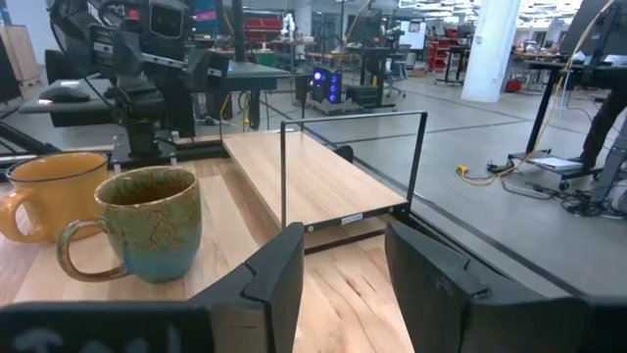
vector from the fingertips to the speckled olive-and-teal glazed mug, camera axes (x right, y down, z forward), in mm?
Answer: (-168, 55, 222)
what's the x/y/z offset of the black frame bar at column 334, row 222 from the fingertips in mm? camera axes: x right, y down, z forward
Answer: (17, 41, 321)
